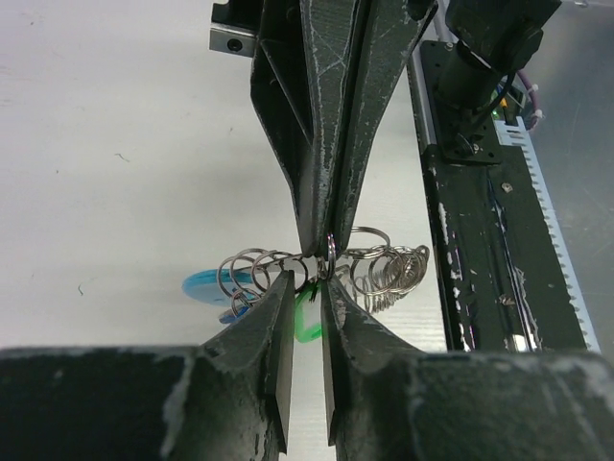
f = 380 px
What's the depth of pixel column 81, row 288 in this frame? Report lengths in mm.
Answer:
301 millimetres
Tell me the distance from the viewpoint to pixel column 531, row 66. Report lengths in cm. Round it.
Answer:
50 centimetres
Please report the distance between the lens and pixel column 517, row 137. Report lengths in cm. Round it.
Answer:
44 centimetres
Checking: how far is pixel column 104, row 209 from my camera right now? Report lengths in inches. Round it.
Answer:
13 inches
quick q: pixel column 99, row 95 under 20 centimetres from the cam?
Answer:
nope
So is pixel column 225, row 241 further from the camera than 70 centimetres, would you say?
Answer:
nope
